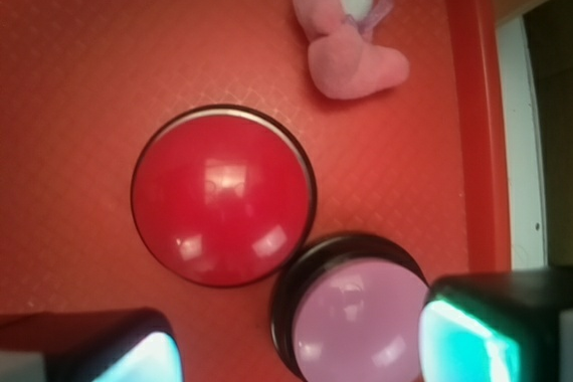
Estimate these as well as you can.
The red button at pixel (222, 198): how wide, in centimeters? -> That'd be about 7.8 centimeters.
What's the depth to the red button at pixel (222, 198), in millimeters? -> I'd say 134 millimeters.
